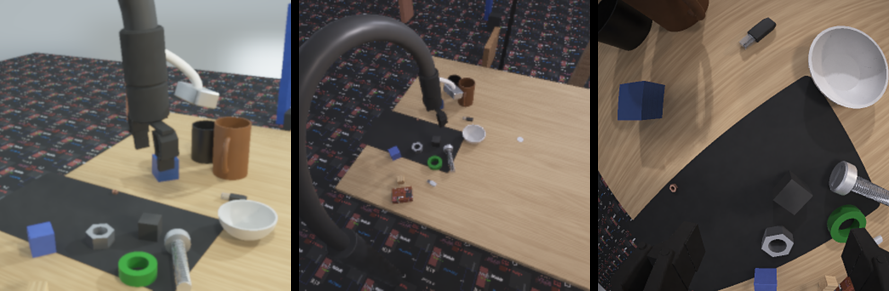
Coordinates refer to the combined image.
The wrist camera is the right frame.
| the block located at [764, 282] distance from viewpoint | 8.2 in |
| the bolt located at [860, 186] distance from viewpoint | 6.5 in |
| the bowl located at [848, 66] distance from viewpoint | 6.6 in |
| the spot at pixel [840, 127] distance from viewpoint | 7.3 in |
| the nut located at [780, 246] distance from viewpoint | 8.5 in |
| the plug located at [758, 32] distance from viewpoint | 6.8 in |
